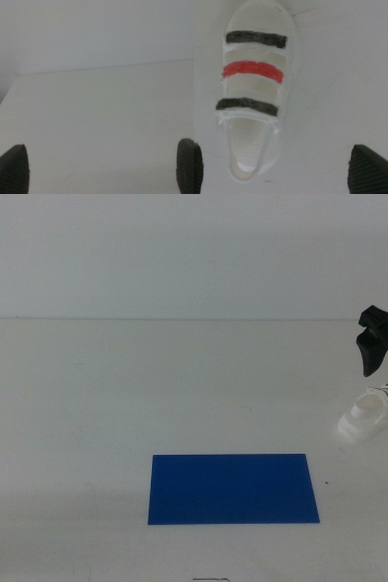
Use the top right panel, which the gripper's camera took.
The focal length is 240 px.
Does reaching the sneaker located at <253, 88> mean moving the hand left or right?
Looks like left.

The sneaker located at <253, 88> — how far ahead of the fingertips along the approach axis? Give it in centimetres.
3.9 cm along the approach axis.

